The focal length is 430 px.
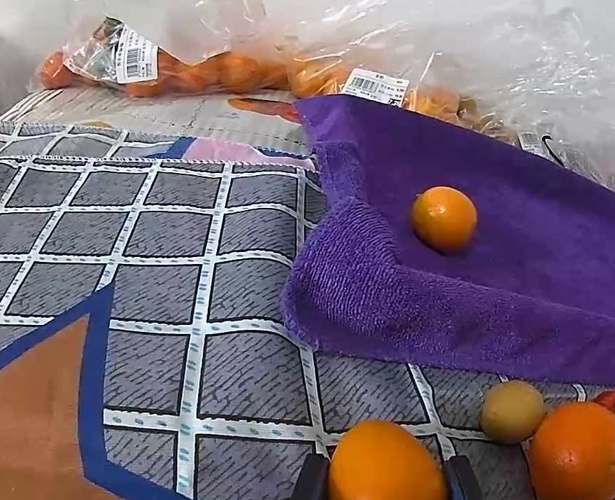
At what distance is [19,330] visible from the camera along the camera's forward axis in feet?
0.43

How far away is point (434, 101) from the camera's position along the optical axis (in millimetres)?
368

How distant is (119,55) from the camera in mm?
297

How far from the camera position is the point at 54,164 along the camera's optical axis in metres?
0.22

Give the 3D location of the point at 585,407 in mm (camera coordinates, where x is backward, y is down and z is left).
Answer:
(-114, 49, -92)

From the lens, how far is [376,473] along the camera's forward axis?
90mm

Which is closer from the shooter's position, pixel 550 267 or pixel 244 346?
pixel 244 346

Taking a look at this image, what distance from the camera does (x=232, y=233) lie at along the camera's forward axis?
0.19 meters

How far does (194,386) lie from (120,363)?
27mm

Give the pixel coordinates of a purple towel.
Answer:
(534, 286)

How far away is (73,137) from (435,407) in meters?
0.26

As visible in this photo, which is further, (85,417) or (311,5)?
(311,5)

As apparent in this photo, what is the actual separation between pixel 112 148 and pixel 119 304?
14.0 cm

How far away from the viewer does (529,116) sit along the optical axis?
0.36m

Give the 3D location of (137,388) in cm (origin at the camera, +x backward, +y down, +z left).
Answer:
(-12.3, 4.0, 5.5)

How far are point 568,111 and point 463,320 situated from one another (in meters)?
0.33

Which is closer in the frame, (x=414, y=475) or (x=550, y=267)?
(x=414, y=475)

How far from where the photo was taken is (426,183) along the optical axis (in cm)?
28.1
